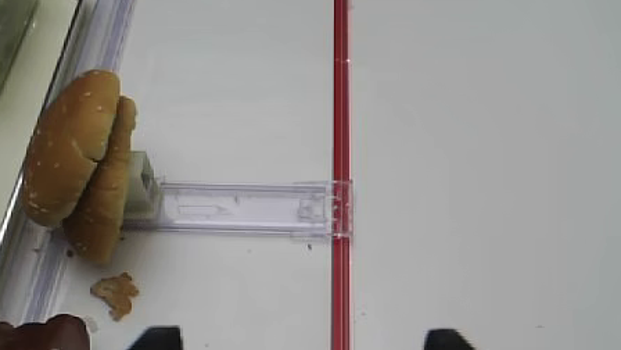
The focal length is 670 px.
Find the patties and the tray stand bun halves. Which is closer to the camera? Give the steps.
Patties: at (114, 293), depth ≈ 37.0 cm
Tray stand bun halves: at (78, 167), depth ≈ 31.7 cm
Depths: 31.7 < 37.0
Closer: tray stand bun halves
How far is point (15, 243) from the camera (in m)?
0.382
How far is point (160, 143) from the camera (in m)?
0.432
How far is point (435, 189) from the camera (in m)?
0.412
